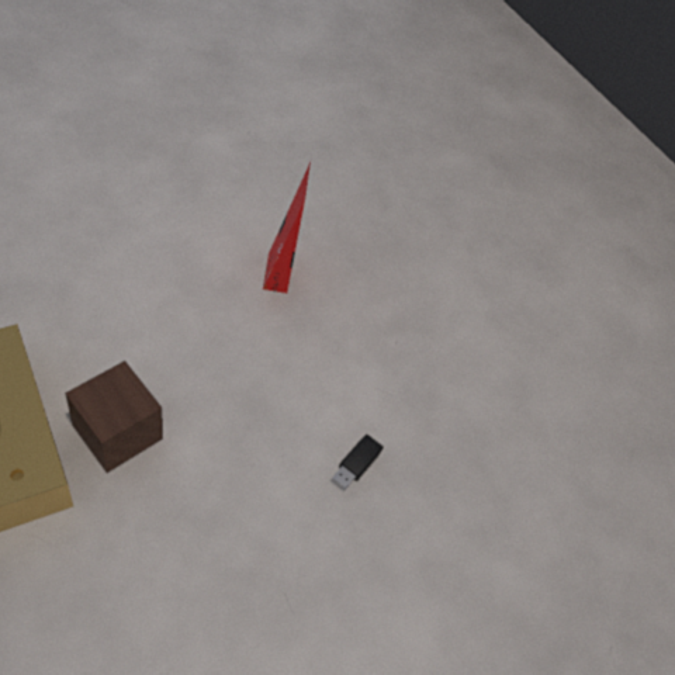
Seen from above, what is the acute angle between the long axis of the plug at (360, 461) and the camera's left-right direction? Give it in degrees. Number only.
53

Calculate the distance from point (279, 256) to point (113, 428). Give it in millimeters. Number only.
189

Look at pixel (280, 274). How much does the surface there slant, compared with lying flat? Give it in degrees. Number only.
90

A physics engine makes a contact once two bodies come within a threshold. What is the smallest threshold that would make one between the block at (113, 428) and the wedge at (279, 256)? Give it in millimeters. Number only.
142

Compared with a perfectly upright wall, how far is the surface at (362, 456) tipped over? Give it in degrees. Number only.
89

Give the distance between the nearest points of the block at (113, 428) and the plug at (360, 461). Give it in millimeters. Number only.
121

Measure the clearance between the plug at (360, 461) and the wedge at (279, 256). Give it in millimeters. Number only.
142

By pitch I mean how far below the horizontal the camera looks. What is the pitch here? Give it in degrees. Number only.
53

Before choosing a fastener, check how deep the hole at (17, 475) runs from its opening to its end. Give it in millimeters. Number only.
5

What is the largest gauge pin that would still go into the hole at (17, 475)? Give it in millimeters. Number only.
8

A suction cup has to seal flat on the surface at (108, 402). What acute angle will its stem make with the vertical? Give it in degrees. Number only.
0

